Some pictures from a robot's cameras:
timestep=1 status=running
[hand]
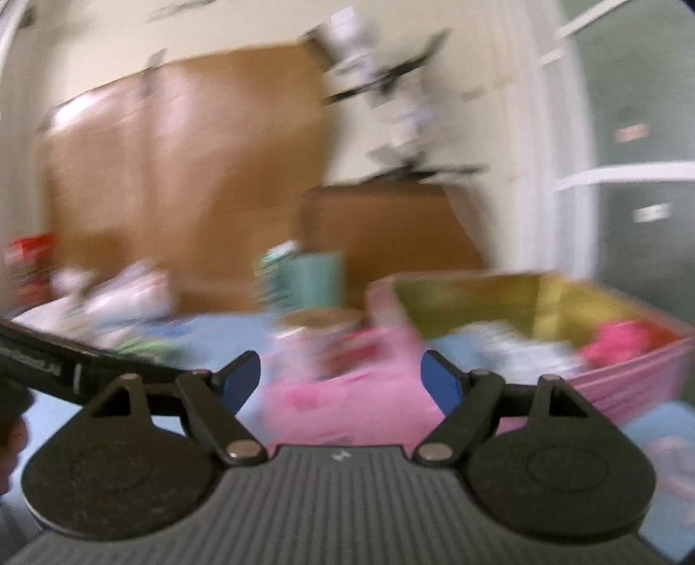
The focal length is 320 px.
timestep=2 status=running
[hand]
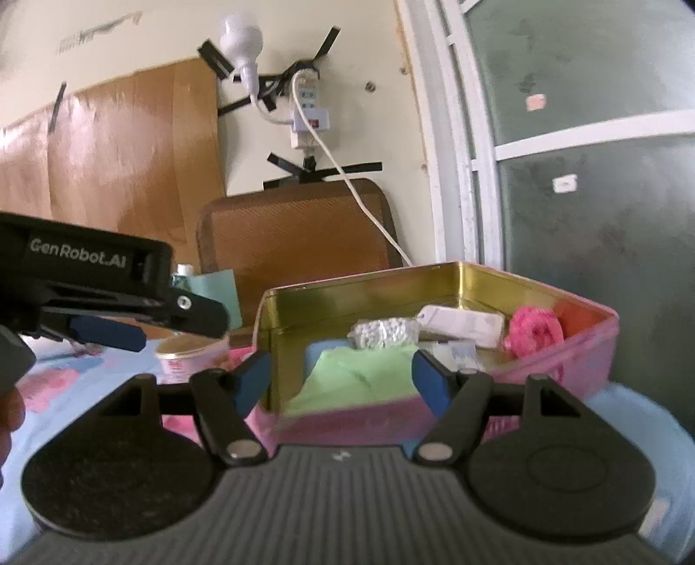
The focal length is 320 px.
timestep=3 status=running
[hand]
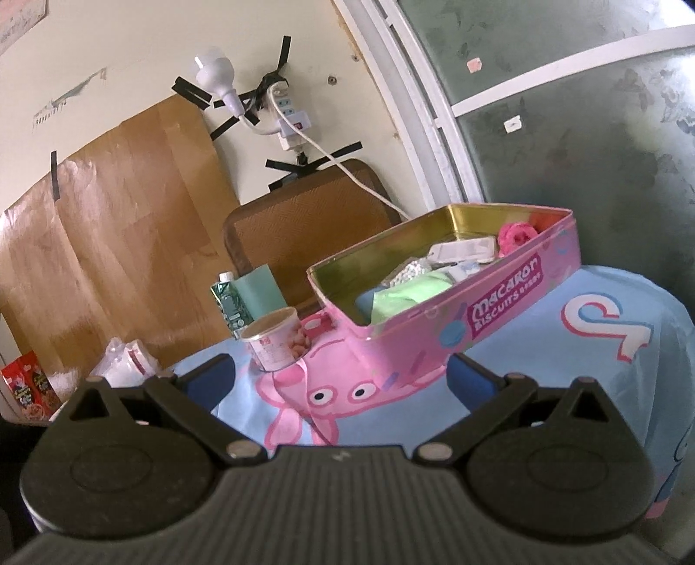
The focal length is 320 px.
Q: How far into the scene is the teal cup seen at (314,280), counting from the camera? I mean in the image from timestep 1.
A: 53.2 cm
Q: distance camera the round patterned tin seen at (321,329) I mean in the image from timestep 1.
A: 31.2 cm
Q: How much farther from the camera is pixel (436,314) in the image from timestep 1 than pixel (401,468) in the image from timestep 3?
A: 41.7 cm
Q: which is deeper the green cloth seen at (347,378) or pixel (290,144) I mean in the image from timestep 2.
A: Pixel (290,144)
